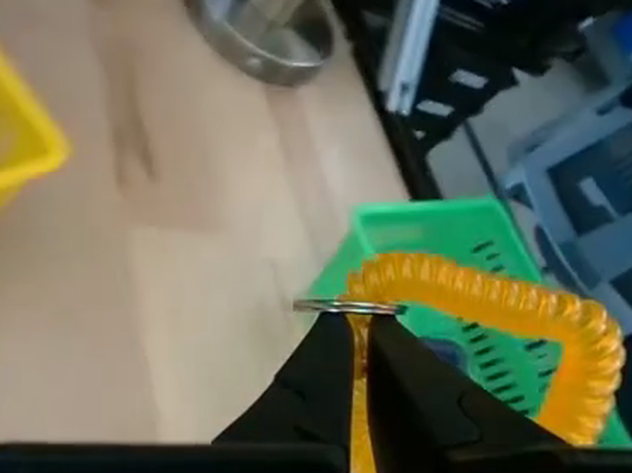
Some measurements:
Q1. I want to know how far pixel (472, 407) is from the camera. Roughly is fine.
A1. 3 inches

Q2. Pixel (50, 227) and pixel (426, 467): which one is nearer to the camera?
A2. pixel (426, 467)

Q3. please estimate depth for pixel (191, 264)
Roughly is fine.
A3. 9 inches

Q4. Does pixel (343, 31) or pixel (275, 85) sit farther from the camera?
A4. pixel (343, 31)

Q5. Is distance camera to pixel (377, 34) smaller than 10 inches? (Y/N)
A5. N

